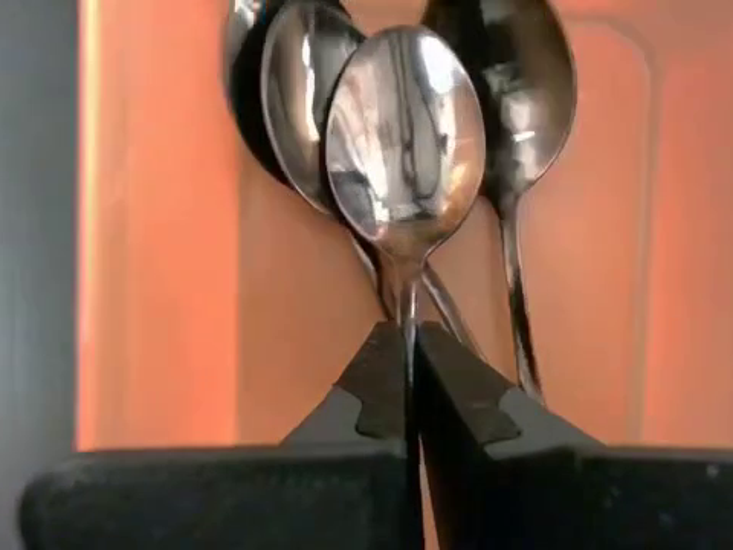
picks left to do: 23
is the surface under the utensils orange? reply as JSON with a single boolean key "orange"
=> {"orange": true}
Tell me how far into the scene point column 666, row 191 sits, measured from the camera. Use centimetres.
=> 13.8
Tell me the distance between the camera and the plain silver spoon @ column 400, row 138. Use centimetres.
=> 10.7
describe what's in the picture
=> Dark gripper jaws are closed around the handle of a shiny metal spoon, with more spoons lying beneath it in an orange tray or bin.
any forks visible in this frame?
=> No, none visible.
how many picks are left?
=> There are 23 picks left.
